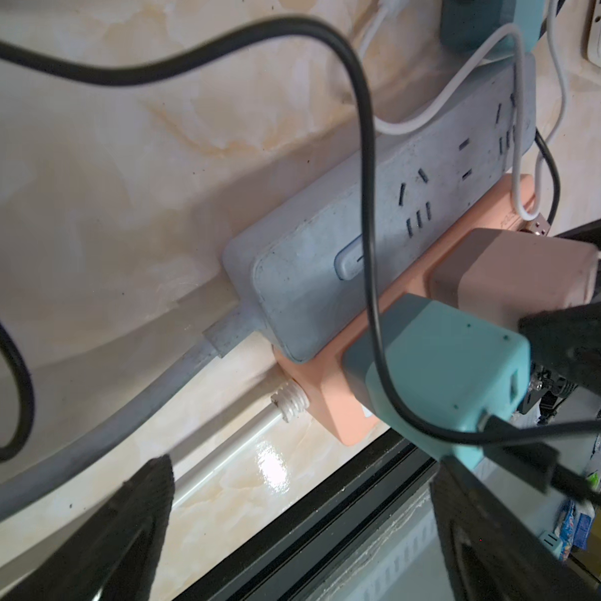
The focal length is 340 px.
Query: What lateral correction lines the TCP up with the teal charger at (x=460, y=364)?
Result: 0.048 m right or so.
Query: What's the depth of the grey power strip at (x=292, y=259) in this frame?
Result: Maybe 0.103 m.
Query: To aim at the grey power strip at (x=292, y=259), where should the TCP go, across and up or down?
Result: The move is 0.001 m left and 0.050 m up.
